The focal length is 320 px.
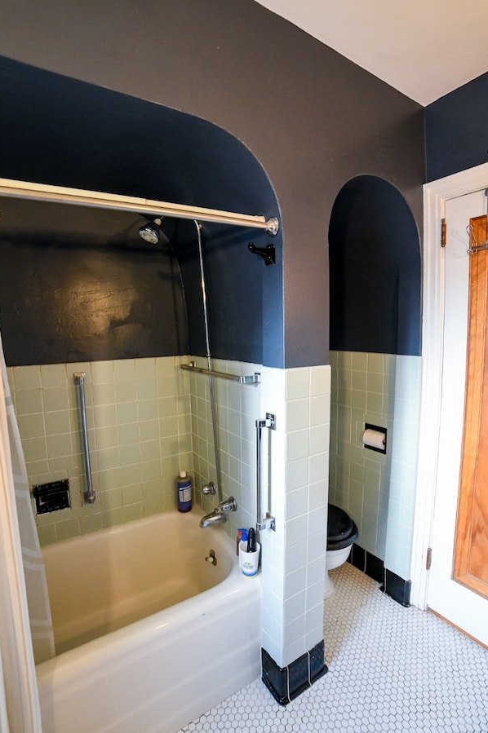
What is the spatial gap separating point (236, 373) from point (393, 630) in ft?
4.77

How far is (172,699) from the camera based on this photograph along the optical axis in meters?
1.14

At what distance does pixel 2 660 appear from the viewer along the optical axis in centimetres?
83

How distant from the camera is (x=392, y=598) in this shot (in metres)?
1.72

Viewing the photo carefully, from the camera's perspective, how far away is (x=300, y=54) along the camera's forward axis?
1.10 metres

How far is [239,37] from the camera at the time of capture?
0.98 metres

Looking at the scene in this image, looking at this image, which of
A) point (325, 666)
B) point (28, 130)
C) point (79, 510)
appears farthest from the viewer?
point (79, 510)

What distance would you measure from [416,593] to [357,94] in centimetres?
228

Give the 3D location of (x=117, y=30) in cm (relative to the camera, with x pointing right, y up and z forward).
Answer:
(-32, 84, 83)

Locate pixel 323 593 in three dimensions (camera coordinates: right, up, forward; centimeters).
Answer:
(33, -94, 132)

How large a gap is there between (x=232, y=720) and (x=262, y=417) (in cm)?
114

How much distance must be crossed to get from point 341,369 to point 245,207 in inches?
45.9

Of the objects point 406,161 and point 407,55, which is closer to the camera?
point 407,55

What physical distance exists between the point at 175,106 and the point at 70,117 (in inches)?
13.0

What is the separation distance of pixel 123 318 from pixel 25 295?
442 millimetres

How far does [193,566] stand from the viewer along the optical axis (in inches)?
70.8

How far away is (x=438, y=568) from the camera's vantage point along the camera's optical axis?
1.56 m

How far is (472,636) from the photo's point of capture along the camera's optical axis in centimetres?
147

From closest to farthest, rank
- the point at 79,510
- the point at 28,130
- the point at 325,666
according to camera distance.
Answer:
the point at 28,130 → the point at 325,666 → the point at 79,510

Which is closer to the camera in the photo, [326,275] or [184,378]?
[326,275]

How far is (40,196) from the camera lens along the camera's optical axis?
789mm

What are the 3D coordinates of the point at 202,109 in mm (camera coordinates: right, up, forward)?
(-119, 741, 947)

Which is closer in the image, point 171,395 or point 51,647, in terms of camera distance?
point 51,647
